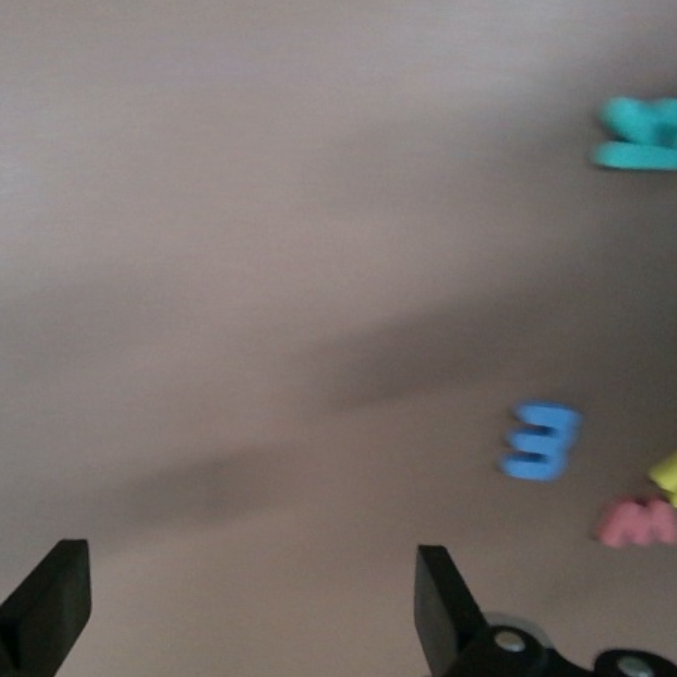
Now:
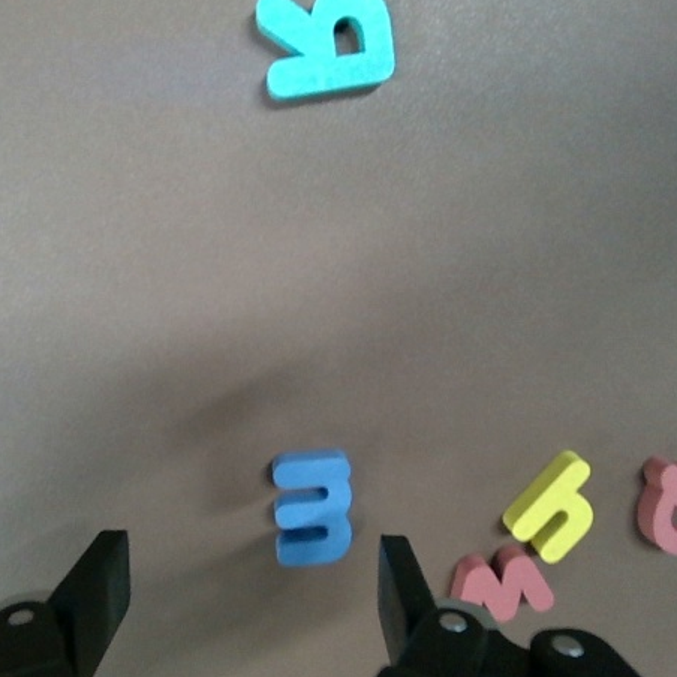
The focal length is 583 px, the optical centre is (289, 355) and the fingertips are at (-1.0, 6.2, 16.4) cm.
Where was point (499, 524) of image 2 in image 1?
[646, 475]
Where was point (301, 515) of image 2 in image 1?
[529, 443]
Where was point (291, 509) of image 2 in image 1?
[527, 438]
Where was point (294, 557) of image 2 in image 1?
[516, 471]
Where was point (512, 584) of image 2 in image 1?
[652, 520]
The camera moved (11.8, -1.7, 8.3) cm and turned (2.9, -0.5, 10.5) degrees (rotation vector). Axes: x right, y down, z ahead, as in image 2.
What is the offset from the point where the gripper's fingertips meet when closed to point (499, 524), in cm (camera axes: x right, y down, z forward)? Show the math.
In image 1: (646, 475)
Lens distortion: small
Corrected for the turn = (646, 475) rotated by (-2.9, 0.5, -10.5) degrees = (675, 438)
Shift in x = 675 - 499 = 176 px
Pixels from centre = 675 - 289 = 386 px
Depth = (focal length · move right - pixels from centre · move ahead) / shift = (583 · 11.8 - 386 · 8.3) / 176 = (6879.4 - 3203.8) / 176 = 3675.6 / 176 = 20.9 cm
Right of the camera = (x - centre x) · depth / focal length = (499 - 289) · 20.9 / 583 = 7.5 cm
Down from the camera = (y - centre y) · depth / focal length = (524 - 355) · 20.9 / 583 = 6.1 cm
Offset = (right, down, depth) - fingertips = (7.5, 6.1, 20.9) - (-1.0, 6.2, 16.4) = (8.5, -0.1, 4.5) cm
Between the fingers? no
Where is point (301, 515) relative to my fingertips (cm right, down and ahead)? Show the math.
In image 1: (529, 443)
Lens distortion: small
Corrected for the turn = (529, 443) rotated by (-2.9, 0.5, -10.5) degrees = (552, 427)
Shift in x = 552 - 301 = 251 px
Pixels from centre = 552 - 289 = 263 px
Depth = (focal length · move right - pixels from centre · move ahead) / shift = (583 · 11.8 - 263 · 8.3) / 251 = (6879.4 - 2182.9) / 251 = 4696.5 / 251 = 18.7 cm
Right of the camera = (x - centre x) · depth / focal length = (301 - 289) · 18.7 / 583 = 0.4 cm
Down from the camera = (y - centre y) · depth / focal length = (515 - 355) · 18.7 / 583 = 5.1 cm
Offset = (right, down, depth) - fingertips = (0.4, 5.1, 18.7) - (-1.0, 6.2, 16.4) = (1.4, -1.1, 2.3) cm
Between the fingers? no
